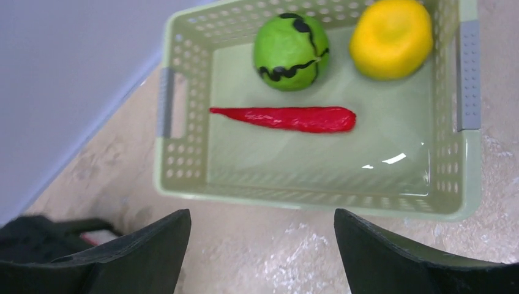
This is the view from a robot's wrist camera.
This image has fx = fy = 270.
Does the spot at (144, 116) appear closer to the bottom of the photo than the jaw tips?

No.

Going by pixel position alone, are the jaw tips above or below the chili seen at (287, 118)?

In the picture, the jaw tips are below the chili seen at (287, 118).

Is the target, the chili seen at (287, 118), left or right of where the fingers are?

Easy: right.

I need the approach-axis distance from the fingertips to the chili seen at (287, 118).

Looks like 16.2 centimeters.

